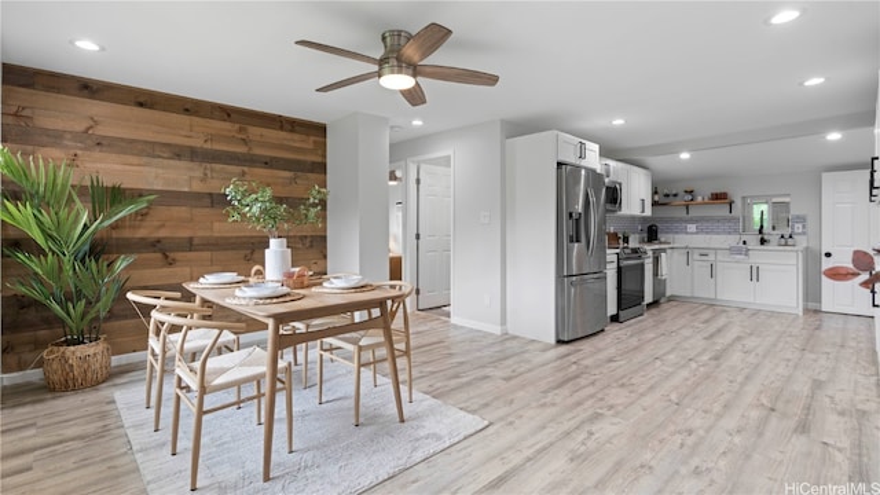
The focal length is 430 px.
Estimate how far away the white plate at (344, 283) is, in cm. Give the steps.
Edges: (322, 285), (366, 282)
Actual size ≈ 26.5 cm
Size in pixels = sqrt((366 - 322)^2 + (285 - 282)^2) = 44 px
Distance from the camera = focal length * actual size / size in pixels = 430 * 26.5 / 44 = 259.0 cm
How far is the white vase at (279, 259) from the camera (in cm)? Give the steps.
Edges: (278, 237), (277, 281)
Actual size ≈ 28.4 cm
Size in pixels = sqrt((278 - 277)^2 + (281 - 237)^2) = 44 px
Distance from the camera = focal length * actual size / size in pixels = 430 * 28.4 / 44 = 277.5 cm
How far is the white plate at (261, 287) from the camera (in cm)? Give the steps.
Edges: (239, 288), (282, 287)
Actual size ≈ 23.2 cm
Size in pixels = sqrt((282 - 239)^2 + (288 - 287)^2) = 43 px
Distance from the camera = focal length * actual size / size in pixels = 430 * 23.2 / 43 = 232.0 cm
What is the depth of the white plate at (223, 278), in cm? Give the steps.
Edges: (199, 277), (244, 277)
Actual size ≈ 29.6 cm
Size in pixels = 244 - 199 = 45 px
Distance from the camera = focal length * actual size / size in pixels = 430 * 29.6 / 45 = 282.8 cm
